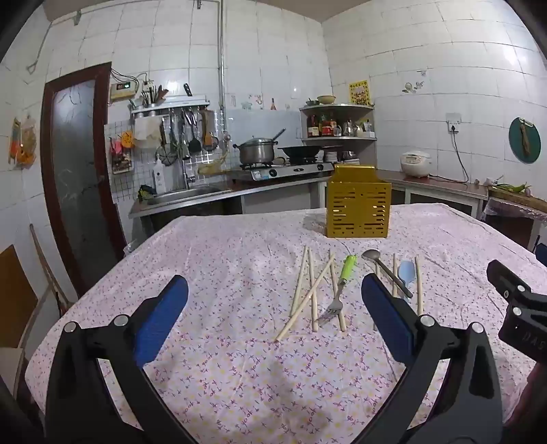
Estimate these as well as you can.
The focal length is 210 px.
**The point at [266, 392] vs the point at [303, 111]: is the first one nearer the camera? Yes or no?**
yes

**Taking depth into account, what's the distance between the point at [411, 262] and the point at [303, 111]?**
roughly 1977mm

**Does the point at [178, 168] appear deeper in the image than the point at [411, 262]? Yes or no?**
yes

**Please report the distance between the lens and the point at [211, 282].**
That's 336mm.

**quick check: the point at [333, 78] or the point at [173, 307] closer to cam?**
That would be the point at [173, 307].

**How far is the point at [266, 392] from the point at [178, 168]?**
They're about 1535mm apart.

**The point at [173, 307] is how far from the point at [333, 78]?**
Around 2670mm.

